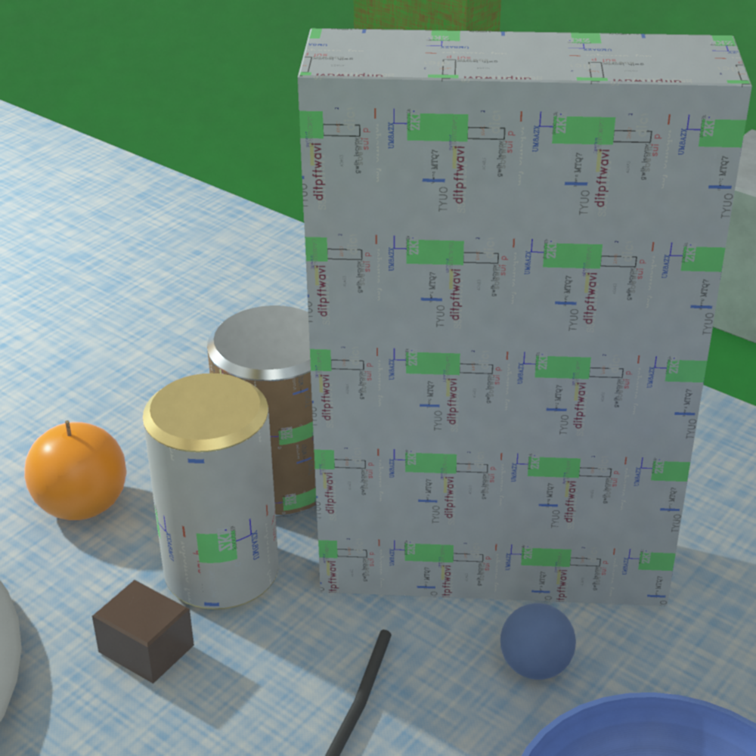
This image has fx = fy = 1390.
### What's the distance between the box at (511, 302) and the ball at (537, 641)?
Around 17.9 cm.

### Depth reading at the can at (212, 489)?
Around 72.4 cm.

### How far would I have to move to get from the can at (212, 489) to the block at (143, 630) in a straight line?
Around 8.3 cm.

